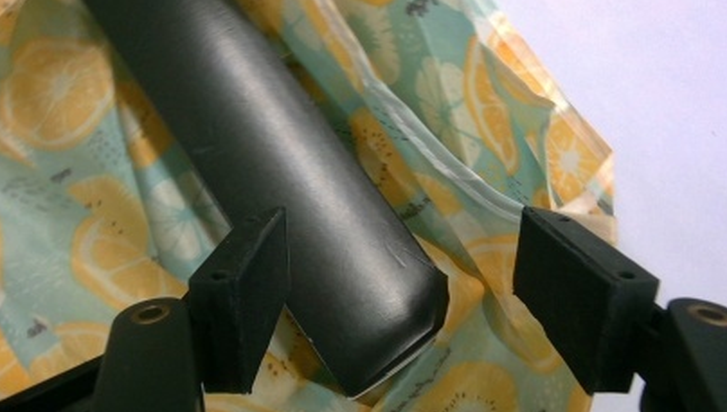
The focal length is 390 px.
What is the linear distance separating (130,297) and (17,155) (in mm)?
77

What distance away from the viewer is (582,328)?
0.074 metres

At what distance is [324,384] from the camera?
13.8 cm

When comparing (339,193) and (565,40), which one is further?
(565,40)

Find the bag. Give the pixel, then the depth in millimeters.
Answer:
(87,218), 160 millimeters

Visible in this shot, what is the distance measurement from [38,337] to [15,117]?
0.090 m

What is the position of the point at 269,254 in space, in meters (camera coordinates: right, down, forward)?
(-0.020, 0.010, 0.085)

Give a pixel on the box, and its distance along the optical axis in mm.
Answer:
(287, 171), 136 mm

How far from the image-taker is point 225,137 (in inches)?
5.57

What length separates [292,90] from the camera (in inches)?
5.88

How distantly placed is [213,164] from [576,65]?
0.214 metres

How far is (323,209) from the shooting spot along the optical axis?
133mm

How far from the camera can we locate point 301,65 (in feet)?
0.543

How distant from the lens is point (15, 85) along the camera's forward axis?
16.4 cm

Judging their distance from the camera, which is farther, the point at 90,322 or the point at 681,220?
the point at 681,220

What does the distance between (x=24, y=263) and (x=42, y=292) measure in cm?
1.4

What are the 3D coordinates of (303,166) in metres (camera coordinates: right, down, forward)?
(-0.021, -0.014, 0.138)

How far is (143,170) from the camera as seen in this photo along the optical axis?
166 millimetres

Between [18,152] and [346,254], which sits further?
[18,152]
